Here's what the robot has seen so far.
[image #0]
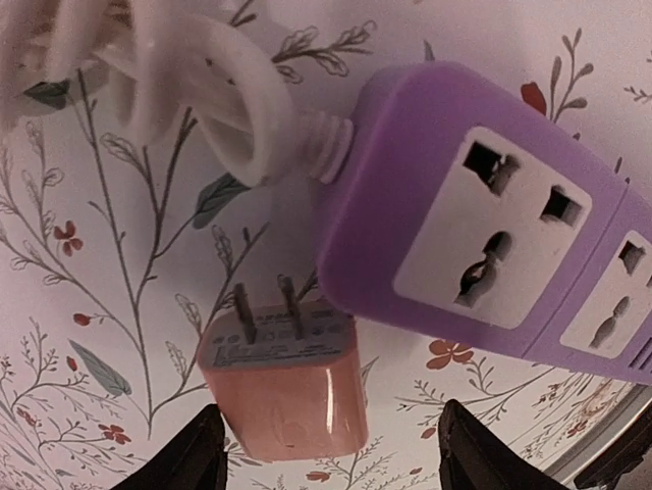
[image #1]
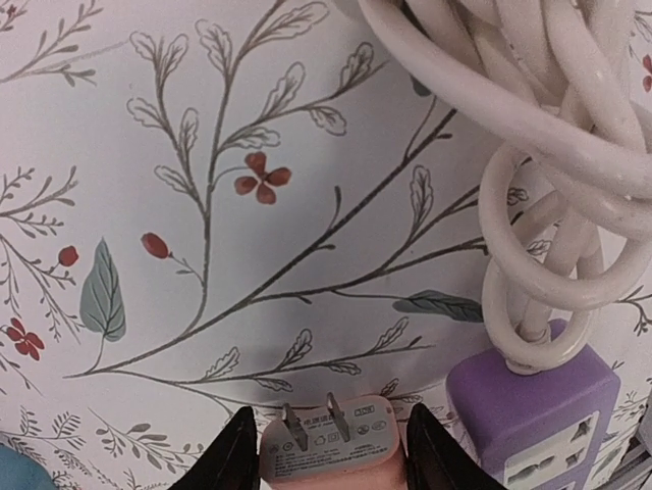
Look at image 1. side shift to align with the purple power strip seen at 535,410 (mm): right by 53
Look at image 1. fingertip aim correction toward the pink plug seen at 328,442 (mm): left by 1, down by 0
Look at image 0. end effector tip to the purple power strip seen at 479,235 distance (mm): 69
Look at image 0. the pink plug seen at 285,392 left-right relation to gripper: left
